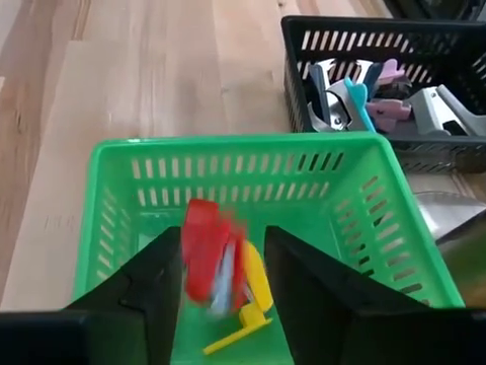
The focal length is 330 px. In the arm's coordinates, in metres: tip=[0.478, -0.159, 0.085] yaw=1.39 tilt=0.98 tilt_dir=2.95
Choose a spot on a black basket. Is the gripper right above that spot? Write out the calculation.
Black basket: at (455, 54)
Spot straight below the gripper: (218, 291)
Offset right in the image ≈ 0.186 m
Offset up in the image ≈ 0.178 m
Image right, in the arm's axes = (cos(yaw), sin(yaw)) = (cos(1.39), sin(1.39)) = (0.180, 0.984)
Image up, in the arm's axes = (-sin(yaw), cos(yaw)) = (-0.984, 0.180)
Move = offset right × image right + offset up × image up = 0.186 × (0.180, 0.984) + 0.178 × (-0.984, 0.180) = (-0.142, 0.215) m
New position = tip + move = (0.478, -0.159) + (-0.142, 0.215) = (0.336, 0.056) m
Distance to move = √((-0.142)² + 0.215²) = 0.258 m
Lined up (within 0.02 m)? 0.258 ≥ 0.02, so no
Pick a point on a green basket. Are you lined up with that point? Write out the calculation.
Green basket: at (310, 183)
Spot straight below the gripper: (218, 291)
Offset right in the image ≈ 0.056 m
Offset up in the image ≈ 0.065 m
Image right, in the arm's axes = (cos(yaw), sin(yaw)) = (cos(1.39), sin(1.39)) = (0.180, 0.984)
Image up, in the arm's axes = (-sin(yaw), cos(yaw)) = (-0.984, 0.180)
Move = offset right × image right + offset up × image up = 0.056 × (0.180, 0.984) + 0.065 × (-0.984, 0.180) = (-0.054, 0.067) m
New position = tip + move = (0.478, -0.159) + (-0.054, 0.067) = (0.424, -0.092) m
Distance to move = √((-0.054)² + 0.067²) = 0.086 m
Lined up (within 0.02 m)? 0.086 ≥ 0.02, so no
